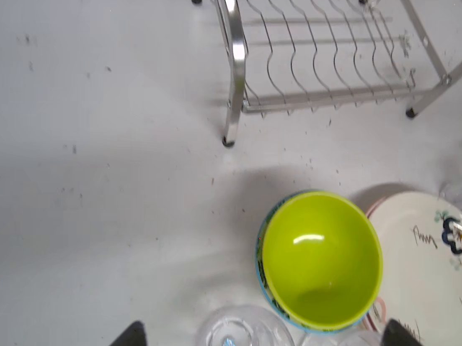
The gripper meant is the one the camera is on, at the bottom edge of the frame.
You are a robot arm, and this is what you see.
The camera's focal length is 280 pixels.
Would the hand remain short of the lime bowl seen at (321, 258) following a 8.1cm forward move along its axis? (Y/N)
Y.
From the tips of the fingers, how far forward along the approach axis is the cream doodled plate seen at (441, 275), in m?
0.199m.
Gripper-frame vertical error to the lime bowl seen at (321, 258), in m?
0.118m down.
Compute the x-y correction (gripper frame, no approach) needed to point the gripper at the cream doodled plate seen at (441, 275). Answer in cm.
22.7cm to the right, then 18.0cm down.
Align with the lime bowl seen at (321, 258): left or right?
Right.
